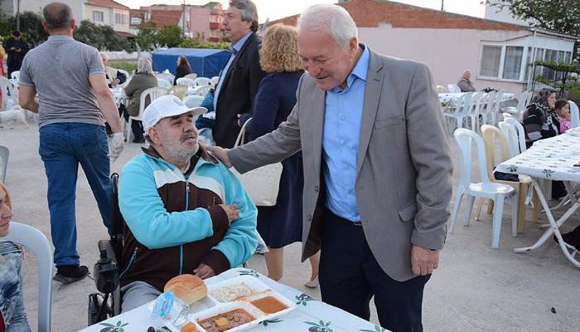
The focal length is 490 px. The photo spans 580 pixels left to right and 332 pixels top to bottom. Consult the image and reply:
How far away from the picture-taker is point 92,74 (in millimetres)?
3191

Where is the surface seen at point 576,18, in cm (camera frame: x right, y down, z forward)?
(1179, -606, 2022)

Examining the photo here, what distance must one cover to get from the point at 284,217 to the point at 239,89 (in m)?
0.90

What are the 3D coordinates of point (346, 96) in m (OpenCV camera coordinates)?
(0.22, -0.26, 1.88)

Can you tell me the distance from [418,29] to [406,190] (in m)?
20.1

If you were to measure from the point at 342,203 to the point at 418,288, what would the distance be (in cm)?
45

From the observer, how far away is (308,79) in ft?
6.84

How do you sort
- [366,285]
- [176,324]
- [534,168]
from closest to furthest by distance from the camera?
[176,324]
[366,285]
[534,168]

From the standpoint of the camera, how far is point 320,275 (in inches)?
87.5

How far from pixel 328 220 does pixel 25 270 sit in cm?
256

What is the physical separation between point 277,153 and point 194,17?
263 feet

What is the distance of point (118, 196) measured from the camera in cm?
218

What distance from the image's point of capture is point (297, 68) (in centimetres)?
291

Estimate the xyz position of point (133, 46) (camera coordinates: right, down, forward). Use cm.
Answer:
(-1245, -954, 3912)

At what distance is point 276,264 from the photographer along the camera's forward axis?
325cm

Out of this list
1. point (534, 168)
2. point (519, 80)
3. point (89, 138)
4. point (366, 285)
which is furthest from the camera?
point (519, 80)

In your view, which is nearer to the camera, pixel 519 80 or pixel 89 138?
pixel 89 138

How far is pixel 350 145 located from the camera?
1.87m

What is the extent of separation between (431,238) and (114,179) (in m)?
1.46

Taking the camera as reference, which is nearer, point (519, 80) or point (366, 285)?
point (366, 285)

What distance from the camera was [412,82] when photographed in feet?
5.77

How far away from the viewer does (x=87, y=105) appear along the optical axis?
3.27 metres

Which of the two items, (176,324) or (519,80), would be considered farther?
(519,80)
